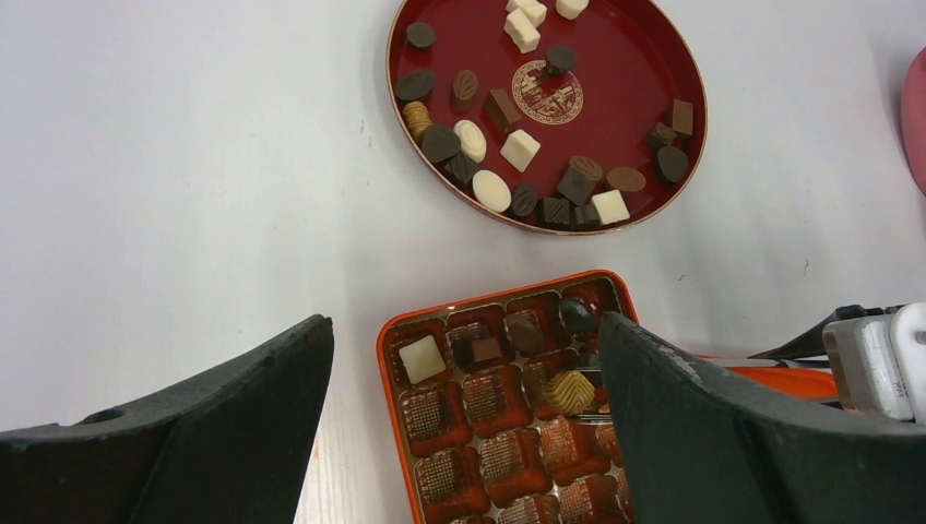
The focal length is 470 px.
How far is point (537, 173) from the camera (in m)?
0.42
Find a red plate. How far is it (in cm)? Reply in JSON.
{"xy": [634, 71], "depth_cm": 47.3}
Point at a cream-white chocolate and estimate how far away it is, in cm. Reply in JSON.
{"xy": [471, 135], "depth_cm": 40.3}
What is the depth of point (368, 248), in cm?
37.4
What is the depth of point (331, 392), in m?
0.34
